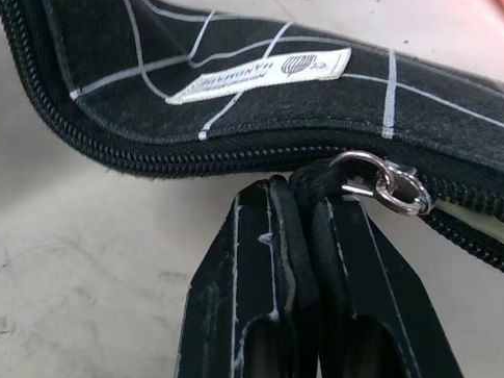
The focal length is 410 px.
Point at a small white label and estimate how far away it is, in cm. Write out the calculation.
Location: (263, 72)
Endpoints: (185, 86), (349, 60)
Apparent span = √((349 - 185)² + (86 - 60)²) = 166 px
Real span ≈ 4.5 cm
Distance from the camera = focal length × real span / apparent span = 410 × 4.5 / 166 = 11.1 cm
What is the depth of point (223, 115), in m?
0.09
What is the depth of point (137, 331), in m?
0.14
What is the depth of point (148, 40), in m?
0.12
